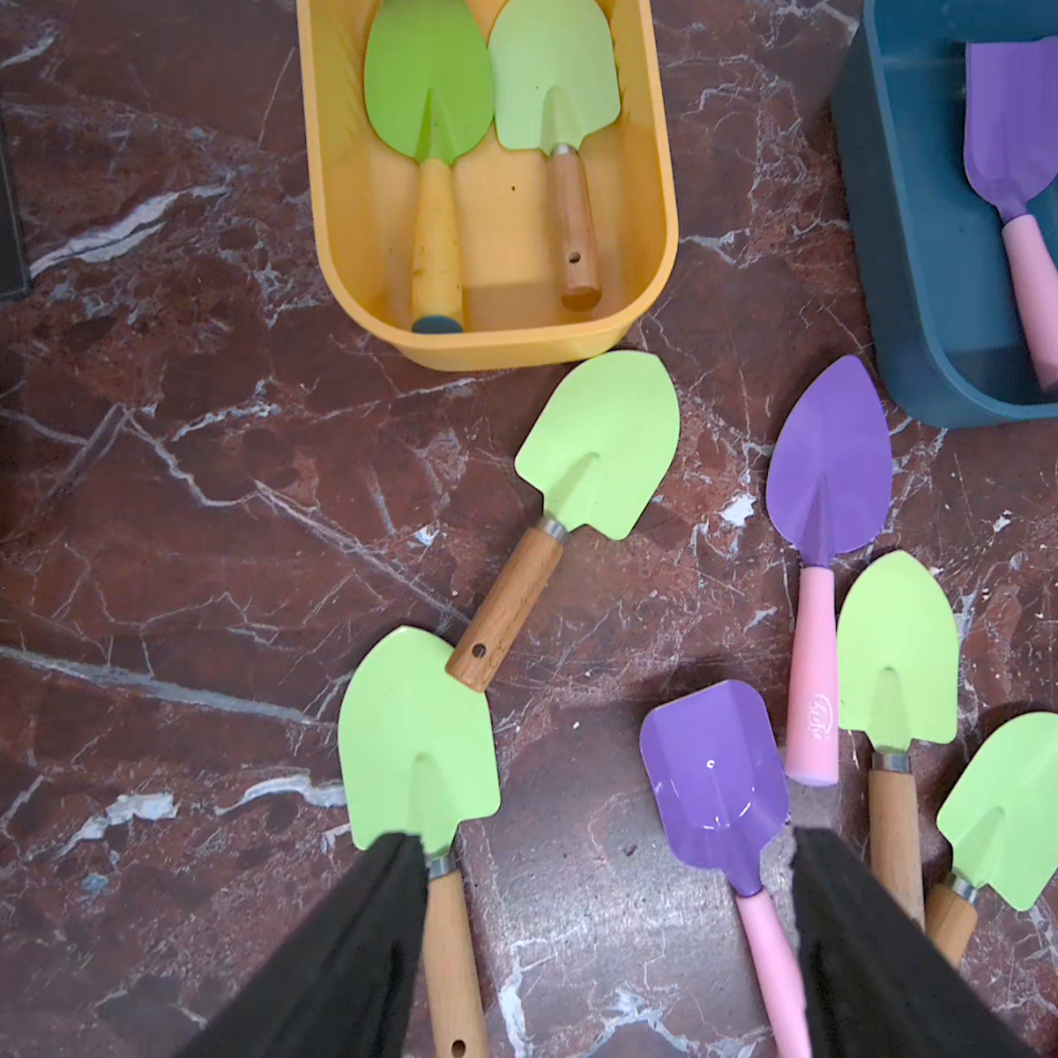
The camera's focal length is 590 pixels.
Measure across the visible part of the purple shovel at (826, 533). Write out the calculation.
True size ≈ 21.1 cm
Endpoints: (809, 785), (838, 361)
Size in pixels = √((838 − 809)² + (785 − 361)²) = 425 px
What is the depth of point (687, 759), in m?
0.299
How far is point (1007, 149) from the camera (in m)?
0.356
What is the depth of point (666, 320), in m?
0.343
